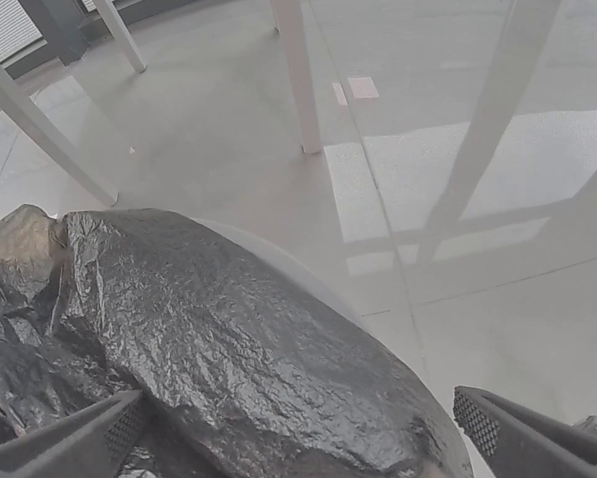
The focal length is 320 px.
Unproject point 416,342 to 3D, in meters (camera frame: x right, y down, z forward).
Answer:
(0.126, 0.109, 0.322)

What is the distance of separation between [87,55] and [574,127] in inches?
45.40

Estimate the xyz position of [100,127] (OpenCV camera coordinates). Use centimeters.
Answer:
(-40.0, -22.4, 56.7)

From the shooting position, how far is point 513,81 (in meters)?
0.462

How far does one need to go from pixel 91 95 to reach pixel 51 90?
219 mm

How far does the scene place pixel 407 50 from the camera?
1.731ft

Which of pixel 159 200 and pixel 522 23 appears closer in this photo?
pixel 159 200

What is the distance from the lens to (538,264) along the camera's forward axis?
331 millimetres

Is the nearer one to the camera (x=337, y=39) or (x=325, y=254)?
(x=325, y=254)

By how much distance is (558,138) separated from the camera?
401 millimetres

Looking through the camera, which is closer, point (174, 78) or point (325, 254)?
point (325, 254)

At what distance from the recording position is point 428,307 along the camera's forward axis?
33.5 centimetres

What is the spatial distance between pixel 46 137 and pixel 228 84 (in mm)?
331

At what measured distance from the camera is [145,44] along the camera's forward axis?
27.15 inches

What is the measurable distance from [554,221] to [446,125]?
20.4 centimetres

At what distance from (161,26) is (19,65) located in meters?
0.549

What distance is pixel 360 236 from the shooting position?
1.261ft

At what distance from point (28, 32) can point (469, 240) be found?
1.346m

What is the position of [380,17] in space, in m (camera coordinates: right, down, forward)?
(0.175, -0.469, 0.589)

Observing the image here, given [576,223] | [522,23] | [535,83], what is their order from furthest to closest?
[522,23] > [535,83] > [576,223]

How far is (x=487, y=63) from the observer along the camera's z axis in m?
0.489

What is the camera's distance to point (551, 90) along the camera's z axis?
0.443 metres

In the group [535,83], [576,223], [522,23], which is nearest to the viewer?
[576,223]
